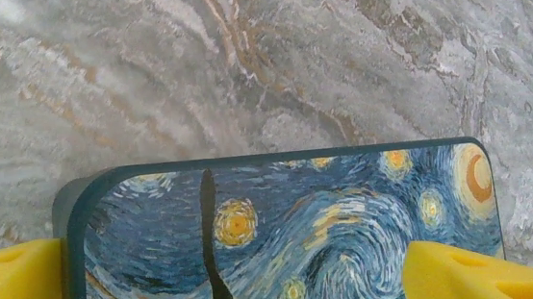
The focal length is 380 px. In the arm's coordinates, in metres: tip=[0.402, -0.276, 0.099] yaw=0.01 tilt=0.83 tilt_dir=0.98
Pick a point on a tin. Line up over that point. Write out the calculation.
Tin: at (304, 245)
Spot straight below the gripper: (230, 261)
Offset right in the picture ≈ 0.025 m
Offset up in the picture ≈ 0.002 m
Picture right, in the arm's axes = (cos(yaw), sin(yaw)) = (cos(0.01), sin(0.01)) = (1.000, 0.010)
Picture up, in the arm's axes = (-sin(yaw), cos(yaw)) = (-0.010, 1.000)
Move = offset right * picture right + offset up * picture up = 0.025 * (1.000, 0.010) + 0.002 * (-0.010, 1.000) = (0.025, 0.002) m
Goal = tip + move = (0.402, -0.276) + (0.025, 0.002) = (0.427, -0.274) m
Length of the move = sqrt(0.025^2 + 0.002^2) = 0.025 m
Lined up before moving (within 0.02 m)? 0.025 >= 0.02, so no
